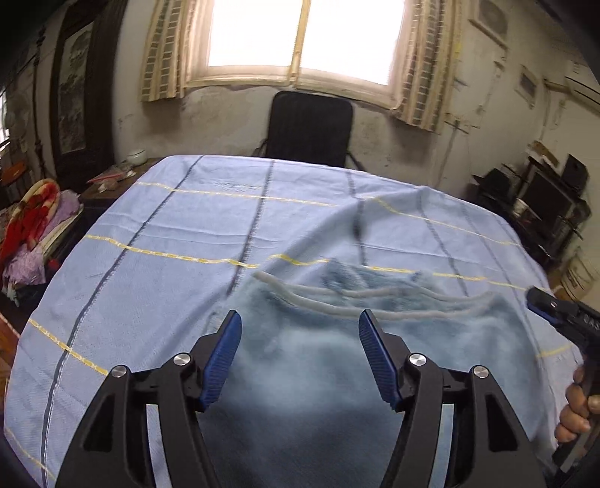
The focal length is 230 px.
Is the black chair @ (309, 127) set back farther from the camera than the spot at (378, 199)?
Yes
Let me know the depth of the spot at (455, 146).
~1.058 m
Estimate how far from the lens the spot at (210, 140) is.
~1.073 m
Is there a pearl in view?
No
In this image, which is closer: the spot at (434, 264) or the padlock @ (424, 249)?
Not in frame
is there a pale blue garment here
Yes
